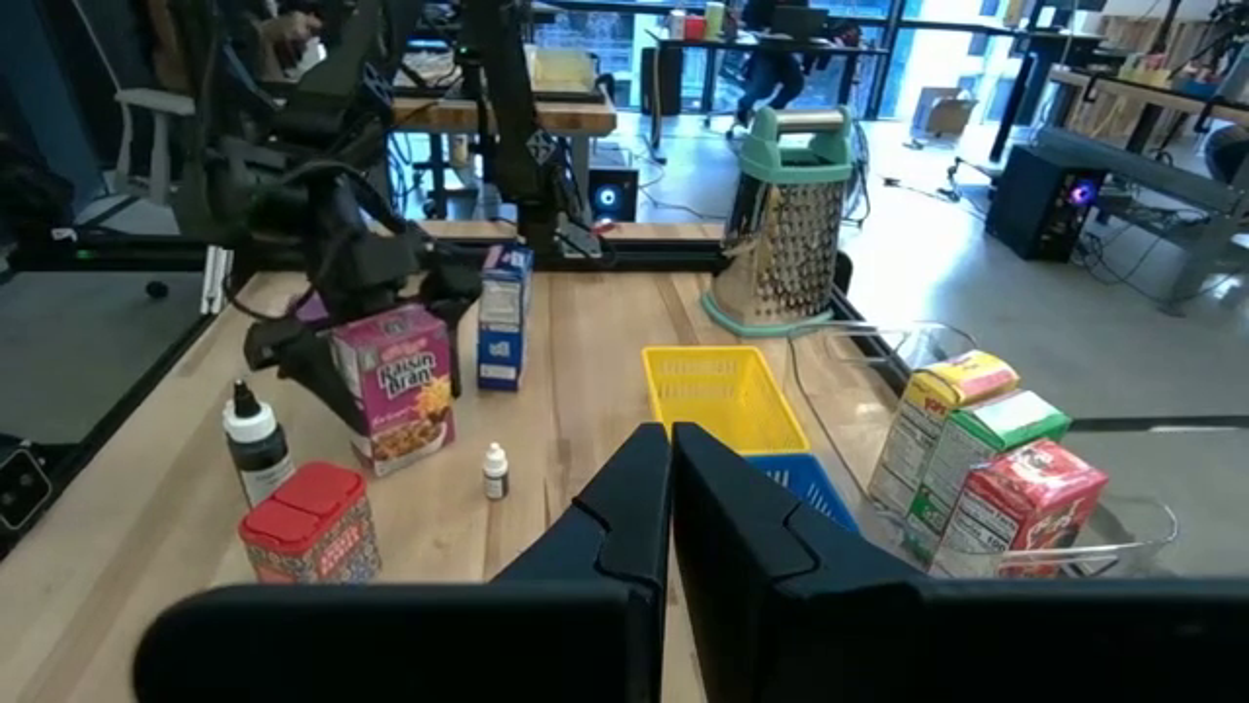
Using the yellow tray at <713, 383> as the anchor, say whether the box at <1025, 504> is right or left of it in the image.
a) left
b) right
b
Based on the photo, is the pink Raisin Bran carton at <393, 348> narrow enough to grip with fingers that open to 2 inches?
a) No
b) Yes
a
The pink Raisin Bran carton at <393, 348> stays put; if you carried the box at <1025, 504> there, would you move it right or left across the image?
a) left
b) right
a
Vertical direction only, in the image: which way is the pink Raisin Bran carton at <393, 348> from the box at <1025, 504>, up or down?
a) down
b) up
b
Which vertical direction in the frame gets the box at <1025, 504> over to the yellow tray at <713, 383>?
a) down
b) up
b
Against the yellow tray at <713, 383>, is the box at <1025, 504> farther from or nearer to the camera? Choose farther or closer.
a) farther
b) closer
b
